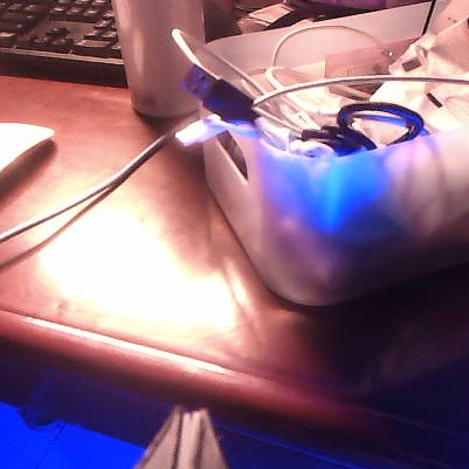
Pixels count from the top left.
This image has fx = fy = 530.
The box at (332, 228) is positioned to the gripper's right.
For the fingertips to be even with the box, the arm must advance 13.2 centimetres.
